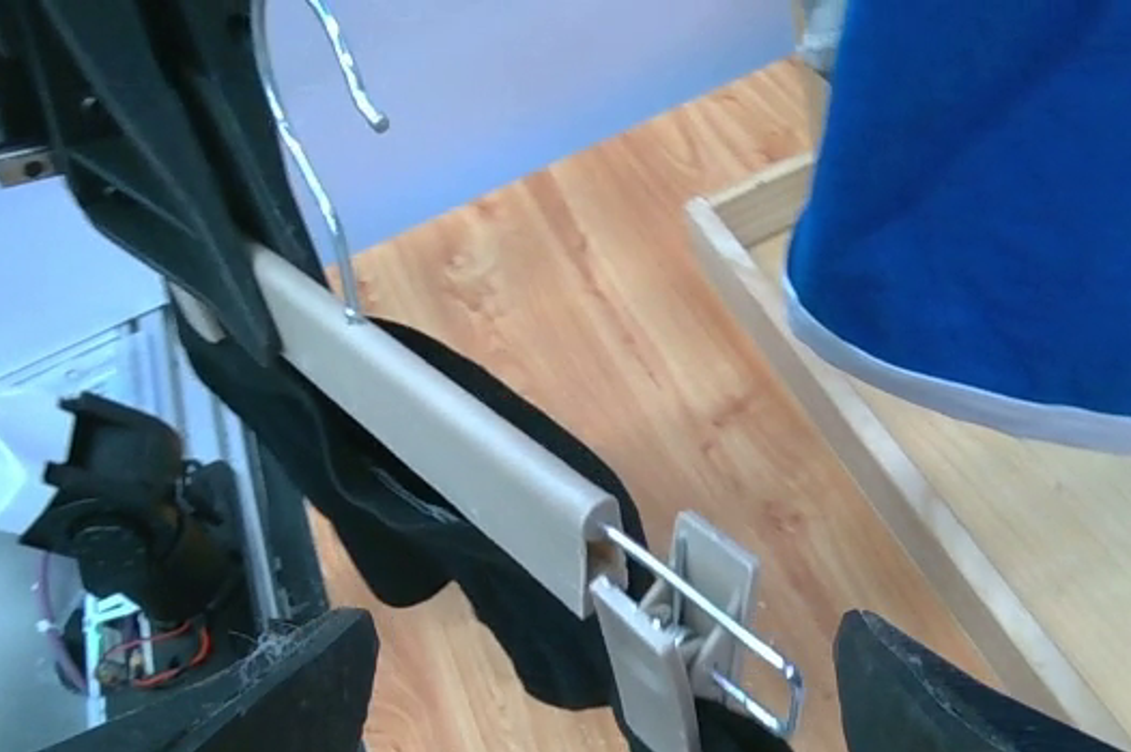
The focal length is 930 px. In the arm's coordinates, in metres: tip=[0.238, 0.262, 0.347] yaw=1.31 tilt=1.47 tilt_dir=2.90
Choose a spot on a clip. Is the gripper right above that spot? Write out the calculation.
Clip: pixel (678, 634)
Where the gripper would land: (650, 723)
Error right in the picture ≈ 0.009 m
Error up in the picture ≈ 0.011 m
Picture right, in the arm's axes = (cos(yaw), sin(yaw)) = (cos(1.31), sin(1.31)) = (0.258, 0.966)
Picture up, in the arm's axes = (-sin(yaw), cos(yaw)) = (-0.966, 0.258)
Move = error right × picture right + error up × picture up = 0.009 × (0.258, 0.966) + 0.011 × (-0.966, 0.258) = (-0.008, 0.012) m
Target = tip + move = (0.238, 0.262) + (-0.008, 0.012) = (0.230, 0.274) m
Distance to move = √((-0.008)² + 0.012²) = 0.014 m
Lined up (within 0.02 m)? 0.014 < 0.02, so yes
